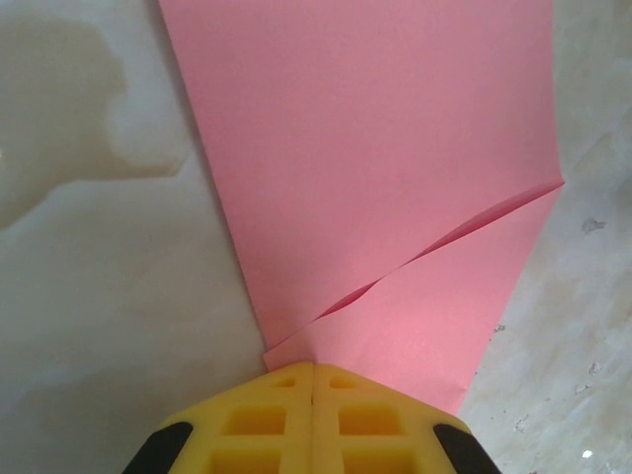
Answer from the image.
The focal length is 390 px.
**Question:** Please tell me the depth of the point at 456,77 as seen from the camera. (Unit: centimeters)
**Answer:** 9cm or so.

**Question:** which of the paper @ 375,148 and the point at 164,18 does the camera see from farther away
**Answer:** The paper @ 375,148 is the more distant one.

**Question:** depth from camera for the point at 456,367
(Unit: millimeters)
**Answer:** 119mm.

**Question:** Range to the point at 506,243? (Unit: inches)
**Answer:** The point at 506,243 sits about 4in away.

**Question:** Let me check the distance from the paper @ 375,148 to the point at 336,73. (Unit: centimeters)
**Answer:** Roughly 2cm in a straight line.

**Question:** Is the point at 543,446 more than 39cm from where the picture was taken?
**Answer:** No

